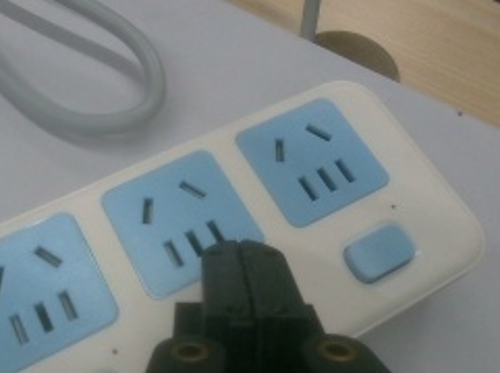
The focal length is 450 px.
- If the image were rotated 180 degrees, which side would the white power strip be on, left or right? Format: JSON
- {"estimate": "right"}
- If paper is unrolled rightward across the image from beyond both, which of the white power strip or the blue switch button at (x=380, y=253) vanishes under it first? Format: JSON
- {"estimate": "the white power strip"}
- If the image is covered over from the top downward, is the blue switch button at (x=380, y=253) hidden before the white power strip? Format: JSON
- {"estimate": "yes"}
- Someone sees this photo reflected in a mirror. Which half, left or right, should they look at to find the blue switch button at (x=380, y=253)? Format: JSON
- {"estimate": "left"}
